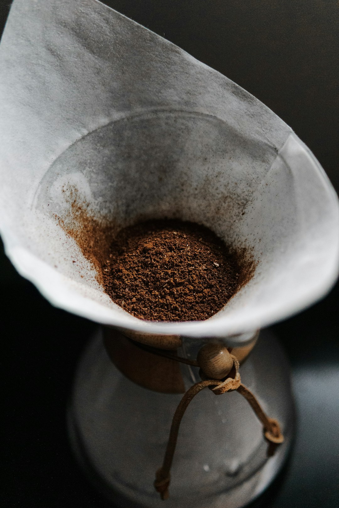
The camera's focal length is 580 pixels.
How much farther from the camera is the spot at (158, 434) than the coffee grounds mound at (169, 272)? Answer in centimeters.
5.1 centimeters
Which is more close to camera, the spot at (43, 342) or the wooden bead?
the wooden bead
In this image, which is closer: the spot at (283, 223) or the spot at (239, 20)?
the spot at (283, 223)
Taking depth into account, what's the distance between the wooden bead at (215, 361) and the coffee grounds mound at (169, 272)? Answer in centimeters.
5.3 centimeters
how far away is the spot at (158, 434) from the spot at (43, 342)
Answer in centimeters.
10.7 centimeters
